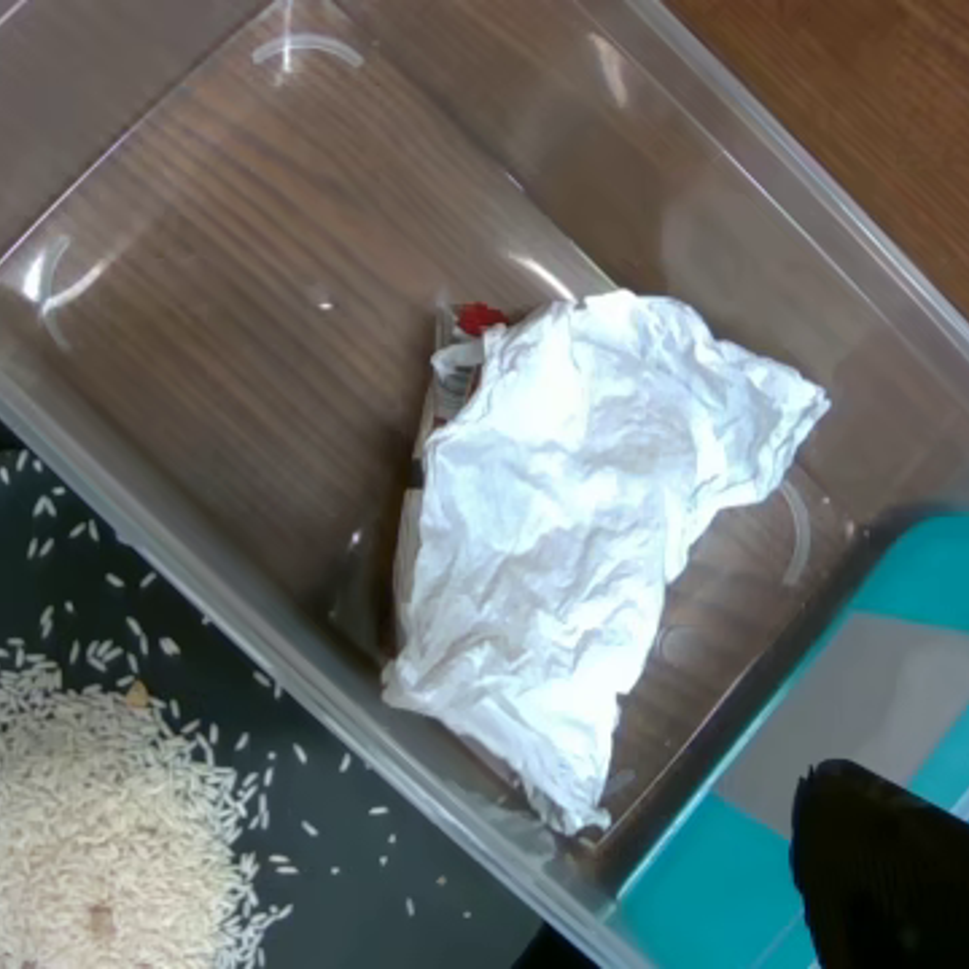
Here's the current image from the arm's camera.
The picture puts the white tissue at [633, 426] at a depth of 27.6 cm.
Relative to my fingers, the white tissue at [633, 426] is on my right.
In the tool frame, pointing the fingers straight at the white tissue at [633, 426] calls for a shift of 8.0 cm to the right and 3.2 cm down.
